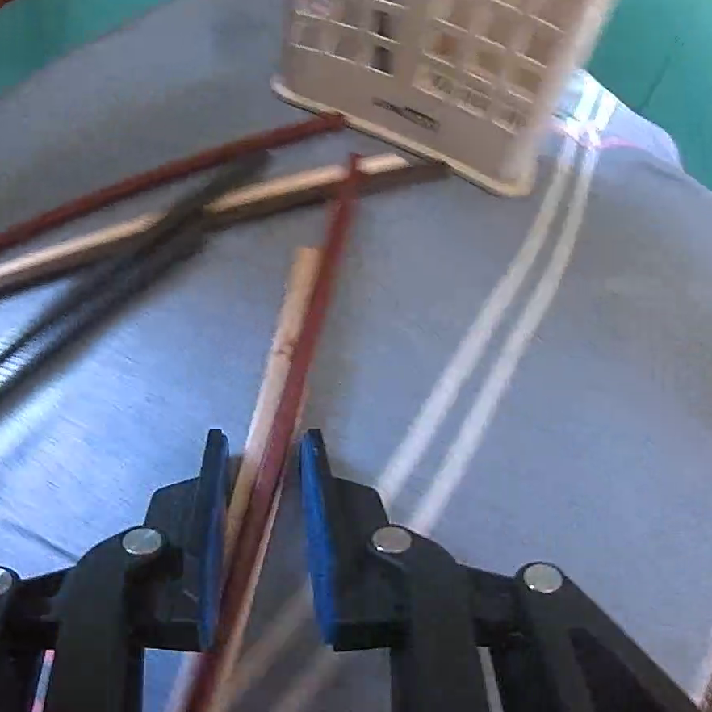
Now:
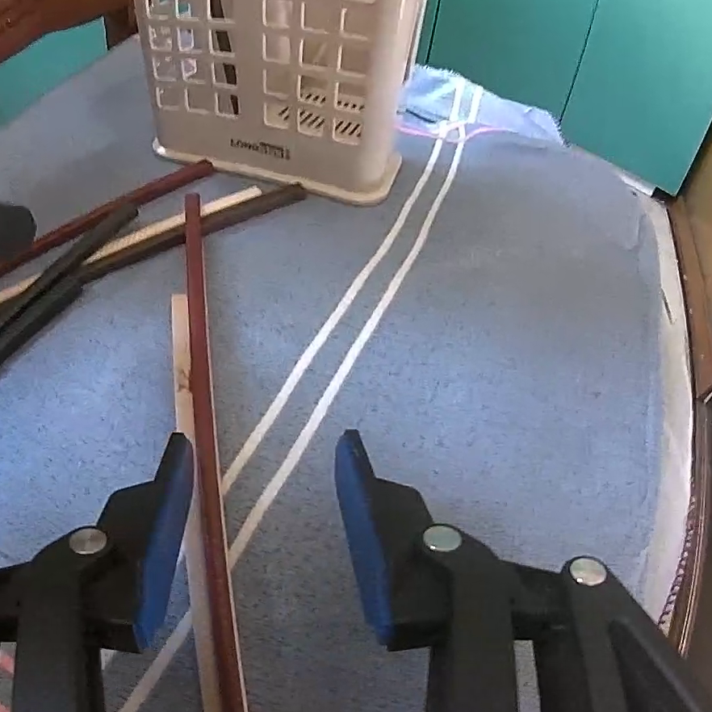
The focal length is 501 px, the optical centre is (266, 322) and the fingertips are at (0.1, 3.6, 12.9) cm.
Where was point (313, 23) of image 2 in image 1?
out of view
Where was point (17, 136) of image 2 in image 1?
[120, 51]
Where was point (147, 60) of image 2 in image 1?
out of view
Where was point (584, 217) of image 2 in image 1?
[707, 257]
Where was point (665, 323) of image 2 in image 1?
out of view
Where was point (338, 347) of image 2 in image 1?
[484, 356]
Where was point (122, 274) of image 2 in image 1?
[256, 229]
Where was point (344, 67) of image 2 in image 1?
[526, 52]
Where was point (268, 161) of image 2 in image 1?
[412, 129]
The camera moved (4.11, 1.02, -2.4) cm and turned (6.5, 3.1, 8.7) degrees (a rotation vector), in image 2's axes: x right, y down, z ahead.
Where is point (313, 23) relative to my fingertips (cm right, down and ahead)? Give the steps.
In image 1: out of view, so can't triangulate
Estimated depth ~ 18.2 cm
Right of the camera ~ 2.0 cm
Down from the camera ~ -12.5 cm
Offset = (right, down, depth) - fingertips = (2.0, -12.5, 18.2) - (0.1, 3.6, 12.9) = (1.9, -16.1, 5.3) cm
Between the fingers? no
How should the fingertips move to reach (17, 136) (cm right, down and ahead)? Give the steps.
In image 1: (120, 51)
Lens distortion: too large to triangulate
Estimated depth ~ 26.2 cm
Right of the camera ~ -15.2 cm
Down from the camera ~ -11.3 cm
Offset = (right, down, depth) - fingertips = (-15.2, -11.3, 26.2) - (0.1, 3.6, 12.9) = (-15.3, -14.9, 13.3) cm
Between the fingers? no
